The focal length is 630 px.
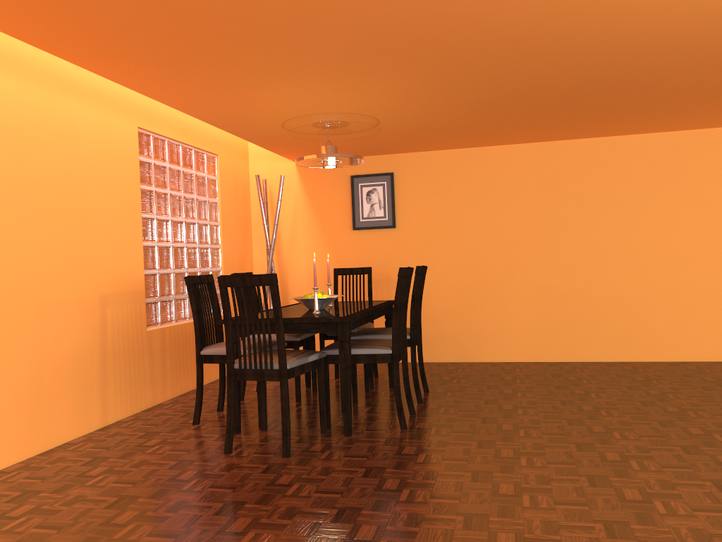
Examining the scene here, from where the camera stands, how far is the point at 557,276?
4.86 m

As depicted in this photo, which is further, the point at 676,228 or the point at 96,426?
the point at 676,228

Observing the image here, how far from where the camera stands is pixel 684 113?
4046 millimetres

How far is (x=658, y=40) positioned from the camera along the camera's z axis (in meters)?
2.63

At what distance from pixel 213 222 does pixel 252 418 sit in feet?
6.09

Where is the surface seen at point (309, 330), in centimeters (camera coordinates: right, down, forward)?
(-25, 29, 304)

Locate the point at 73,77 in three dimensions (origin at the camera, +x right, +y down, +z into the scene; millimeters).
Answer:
(-1496, -1008, 3257)

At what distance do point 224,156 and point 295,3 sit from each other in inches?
117

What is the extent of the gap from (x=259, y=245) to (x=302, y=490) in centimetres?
335

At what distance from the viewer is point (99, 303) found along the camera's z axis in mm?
3390

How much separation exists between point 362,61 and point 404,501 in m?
1.82

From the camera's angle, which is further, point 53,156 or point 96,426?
point 96,426

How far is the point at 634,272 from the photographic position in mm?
4728

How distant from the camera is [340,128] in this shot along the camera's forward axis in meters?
4.07

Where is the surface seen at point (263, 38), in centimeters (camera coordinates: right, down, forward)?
(-38, -90, 242)

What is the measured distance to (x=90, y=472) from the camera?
2620 mm

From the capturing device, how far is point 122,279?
11.8 feet

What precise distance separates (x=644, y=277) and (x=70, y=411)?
3976mm

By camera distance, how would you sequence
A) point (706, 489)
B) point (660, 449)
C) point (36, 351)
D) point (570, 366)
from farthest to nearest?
point (570, 366) > point (36, 351) > point (660, 449) > point (706, 489)

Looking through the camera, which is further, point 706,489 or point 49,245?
point 49,245

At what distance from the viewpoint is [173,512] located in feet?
7.06

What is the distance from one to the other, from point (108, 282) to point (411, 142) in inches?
93.2

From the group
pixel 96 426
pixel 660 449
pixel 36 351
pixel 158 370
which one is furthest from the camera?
pixel 158 370
